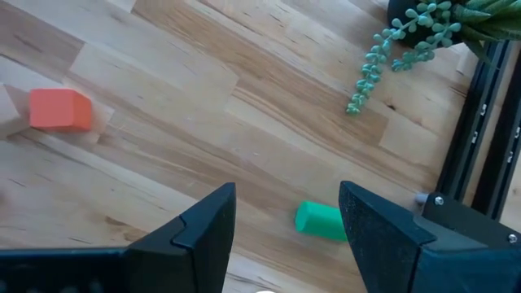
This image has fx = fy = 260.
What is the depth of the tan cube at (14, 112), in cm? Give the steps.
Actual size ≈ 3.6 cm
Endpoints: (14, 87), (14, 132)
Size in the image = 132 - 87 = 45 px
Distance = focal length · actual size / size in the image = 260 · 3.6 / 45 = 20.8 cm
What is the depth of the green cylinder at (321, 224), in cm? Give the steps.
Actual size ≈ 3.0 cm
Endpoints: (319, 236), (326, 205)
Size in the image = √((326 - 319)² + (236 - 205)²) = 32 px
Distance = focal length · actual size / size in the image = 260 · 3.0 / 32 = 24.4 cm
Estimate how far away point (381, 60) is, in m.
0.286
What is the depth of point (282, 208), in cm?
26.8
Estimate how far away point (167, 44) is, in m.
0.254
